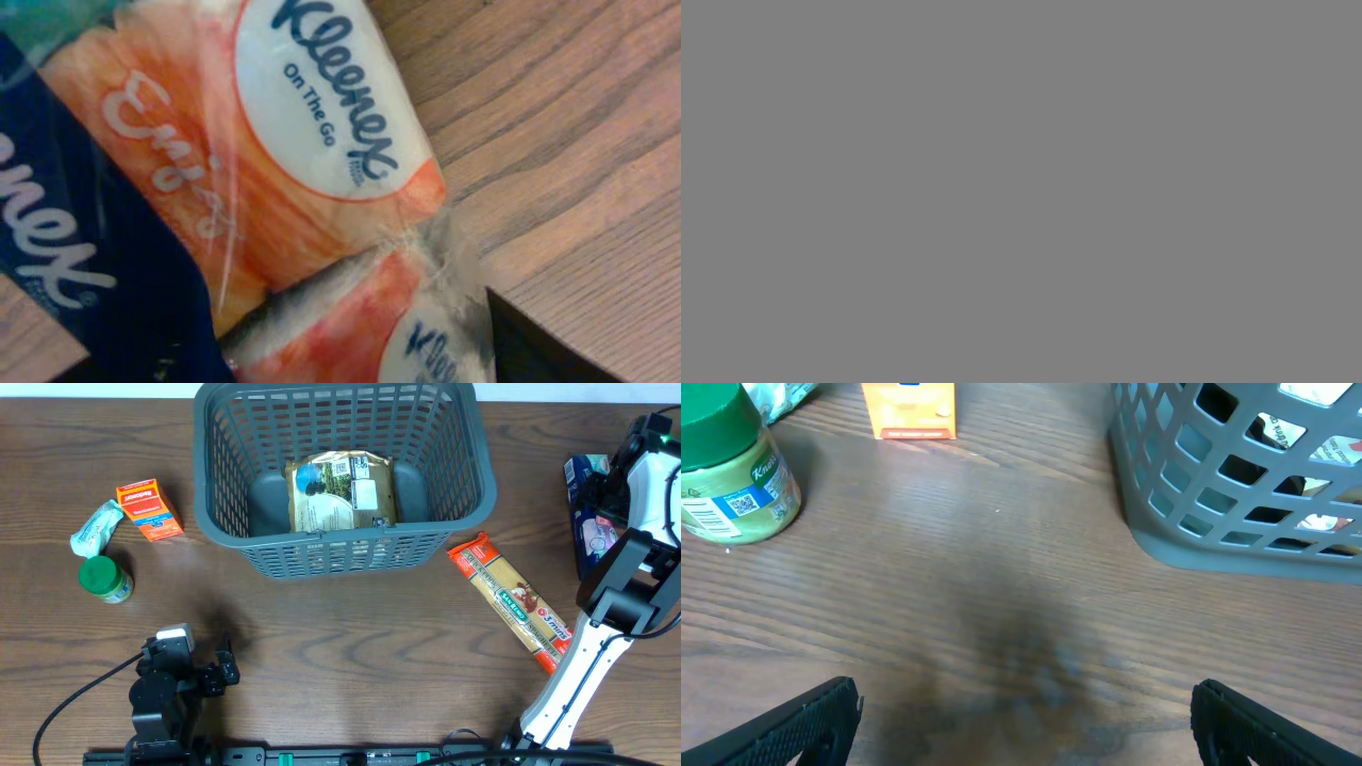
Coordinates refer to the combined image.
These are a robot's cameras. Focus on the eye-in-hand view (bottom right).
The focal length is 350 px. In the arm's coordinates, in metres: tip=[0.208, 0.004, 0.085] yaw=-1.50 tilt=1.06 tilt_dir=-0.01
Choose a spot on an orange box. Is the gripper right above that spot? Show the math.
Orange box: at (908, 408)
Going straight down, the gripper lands at: (995, 748)
Offset right in the image ≈ -0.084 m
Offset up in the image ≈ 0.234 m
Image right, in the arm's axes = (cos(yaw), sin(yaw)) = (cos(-1.50), sin(-1.50)) = (0.071, -0.997)
Image up, in the arm's axes = (-sin(yaw), cos(yaw)) = (0.997, 0.071)
Move = offset right × image right + offset up × image up = -0.084 × (0.071, -0.997) + 0.234 × (0.997, 0.071) = (0.227, 0.100) m
Goal = tip + move = (0.208, 0.004) + (0.227, 0.100) = (0.435, 0.104) m
Distance to move = √(0.227² + 0.100²) = 0.248 m
Lined up (within 0.02 m)? 0.248 ≥ 0.02, so no
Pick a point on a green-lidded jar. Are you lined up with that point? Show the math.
Green-lidded jar: at (729, 473)
Going straight down, the gripper lands at: (995, 748)
Offset right in the image ≈ -0.151 m
Offset up in the image ≈ 0.118 m
Image right, in the arm's axes = (cos(yaw), sin(yaw)) = (cos(-1.50), sin(-1.50)) = (0.071, -0.997)
Image up, in the arm's axes = (-sin(yaw), cos(yaw)) = (0.997, 0.071)
Move = offset right × image right + offset up × image up = -0.151 × (0.071, -0.997) + 0.118 × (0.997, 0.071) = (0.107, 0.159) m
Goal = tip + move = (0.208, 0.004) + (0.107, 0.159) = (0.315, 0.163) m
Distance to move = √(0.107² + 0.159²) = 0.192 m
Lined up (within 0.02 m)? 0.192 ≥ 0.02, so no
